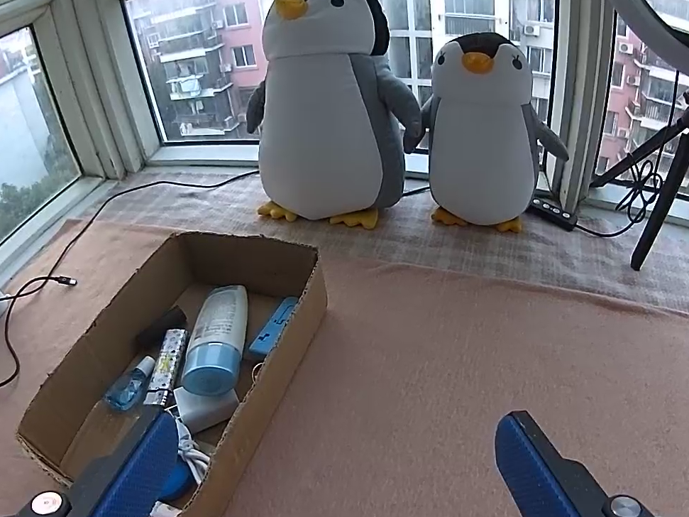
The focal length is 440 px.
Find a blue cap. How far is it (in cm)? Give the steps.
Location: (212, 362)
Edge pixels: (207, 395), (216, 342)
Span in the image = √((216 − 207)² + (395 − 342)²) = 54 px
Actual span ≈ 3.9 cm
Depth = focal length × actual span / span in the image = 440 × 3.9 / 54 = 31.8 cm
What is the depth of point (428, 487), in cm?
27.5
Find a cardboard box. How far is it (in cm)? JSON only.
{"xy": [70, 426], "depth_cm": 31.5}
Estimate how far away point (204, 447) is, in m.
0.308
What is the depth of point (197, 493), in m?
0.226
